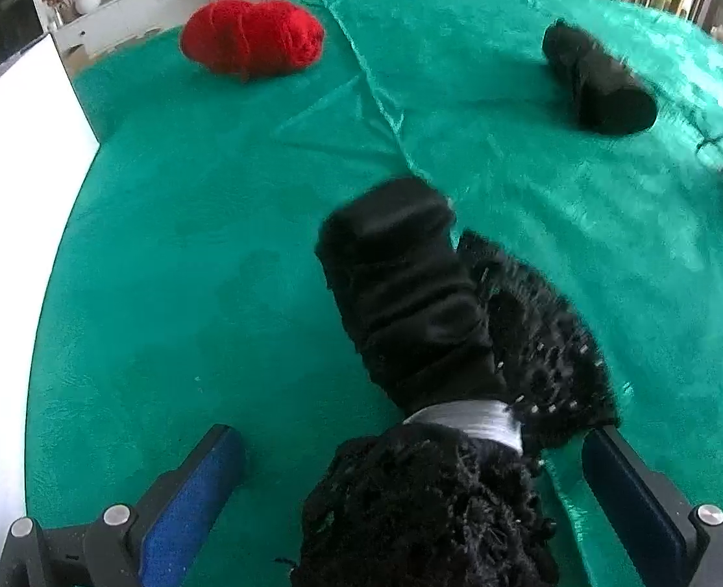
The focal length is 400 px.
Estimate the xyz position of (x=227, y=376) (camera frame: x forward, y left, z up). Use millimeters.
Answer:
(124, 44, -26)

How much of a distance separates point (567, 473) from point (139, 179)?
0.238 metres

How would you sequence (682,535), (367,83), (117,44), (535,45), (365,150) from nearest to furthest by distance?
(682,535) < (365,150) < (367,83) < (535,45) < (117,44)

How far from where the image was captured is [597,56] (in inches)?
7.07

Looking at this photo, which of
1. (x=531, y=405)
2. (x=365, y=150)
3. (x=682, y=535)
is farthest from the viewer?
(x=365, y=150)

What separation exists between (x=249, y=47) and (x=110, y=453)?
25.0 cm

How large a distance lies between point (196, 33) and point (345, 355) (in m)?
0.270

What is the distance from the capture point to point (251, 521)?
98 mm

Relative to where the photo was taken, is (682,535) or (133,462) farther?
(133,462)

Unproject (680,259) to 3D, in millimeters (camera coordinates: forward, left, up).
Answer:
(133, -137, 17)

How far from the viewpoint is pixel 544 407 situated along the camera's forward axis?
9.0cm

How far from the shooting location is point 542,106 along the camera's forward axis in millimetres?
200

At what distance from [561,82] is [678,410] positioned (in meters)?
0.221

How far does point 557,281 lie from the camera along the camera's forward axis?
5.16 inches

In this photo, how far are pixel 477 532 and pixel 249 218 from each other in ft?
0.471

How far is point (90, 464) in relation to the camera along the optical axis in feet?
0.360

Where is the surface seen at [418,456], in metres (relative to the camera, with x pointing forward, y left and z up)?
(0.072, -0.010, -0.031)

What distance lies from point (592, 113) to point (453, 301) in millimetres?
177

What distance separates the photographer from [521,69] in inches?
9.01

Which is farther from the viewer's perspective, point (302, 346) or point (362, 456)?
point (302, 346)

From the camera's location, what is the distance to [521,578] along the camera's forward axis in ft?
0.183

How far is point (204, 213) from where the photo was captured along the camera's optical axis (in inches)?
6.66
